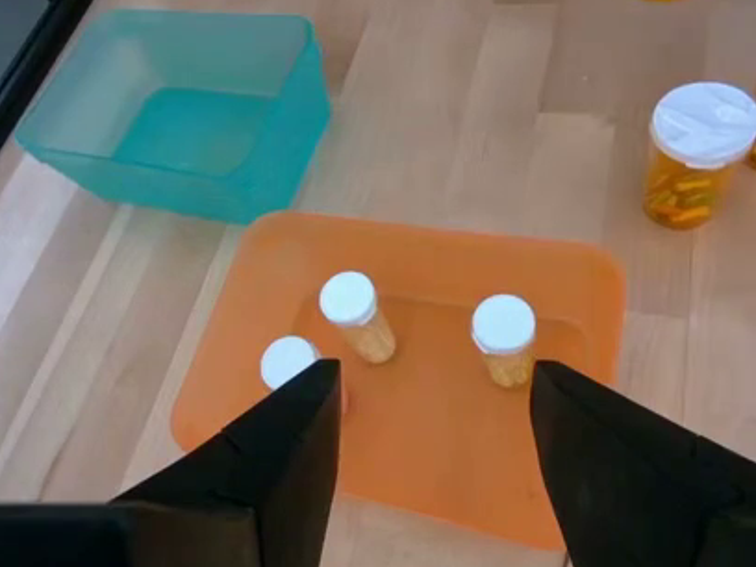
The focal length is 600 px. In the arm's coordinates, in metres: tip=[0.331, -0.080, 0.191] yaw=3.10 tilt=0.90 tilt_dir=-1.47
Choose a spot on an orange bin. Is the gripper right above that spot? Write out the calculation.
Orange bin: at (438, 443)
Going straight down, the gripper lands at: (483, 552)
Error right in the image ≈ -0.018 m
Error up in the image ≈ 0.052 m
Image right, in the arm's axes = (cos(yaw), sin(yaw)) = (cos(3.10), sin(3.10)) = (-0.999, 0.042)
Image up, in the arm's axes = (-sin(yaw), cos(yaw)) = (-0.042, -0.999)
Move = error right × image right + error up × image up = -0.018 × (-0.999, 0.042) + 0.052 × (-0.042, -0.999) = (0.016, -0.053) m
Goal = tip + move = (0.331, -0.080) + (0.016, -0.053) = (0.347, -0.133) m
Length of the move = √(0.016² + (-0.053)²) = 0.055 m
Lined up (within 0.02 m)? 0.055 ≥ 0.02, so no
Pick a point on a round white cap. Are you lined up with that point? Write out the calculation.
Round white cap: at (504, 315)
Going straight down, the gripper lands at: (483, 552)
Error right in the image ≈ 0.019 m
Error up in the image ≈ 0.085 m
Image right, in the arm's axes = (cos(yaw), sin(yaw)) = (cos(3.10), sin(3.10)) = (-0.999, 0.042)
Image up, in the arm's axes = (-sin(yaw), cos(yaw)) = (-0.042, -0.999)
Move = error right × image right + error up × image up = 0.019 × (-0.999, 0.042) + 0.085 × (-0.042, -0.999) = (-0.023, -0.084) m
Goal = tip + move = (0.331, -0.080) + (-0.023, -0.084) = (0.308, -0.164) m
Length of the move = √((-0.023)² + (-0.084)²) = 0.087 m
Lined up (within 0.02 m)? 0.087 ≥ 0.02, so no
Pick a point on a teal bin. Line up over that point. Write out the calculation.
Teal bin: at (178, 113)
Going straight down, the gripper lands at: (483, 552)
Error right in the image ≈ -0.206 m
Error up in the image ≈ 0.322 m
Image right, in the arm's axes = (cos(yaw), sin(yaw)) = (cos(3.10), sin(3.10)) = (-0.999, 0.042)
Image up, in the arm's axes = (-sin(yaw), cos(yaw)) = (-0.042, -0.999)
Move = error right × image right + error up × image up = -0.206 × (-0.999, 0.042) + 0.322 × (-0.042, -0.999) = (0.192, -0.330) m
Goal = tip + move = (0.331, -0.080) + (0.192, -0.330) = (0.523, -0.410) m
Length of the move = √(0.192² + (-0.330)²) = 0.382 m
Lined up before the move (within 0.02 m)? 0.382 ≥ 0.02, so no
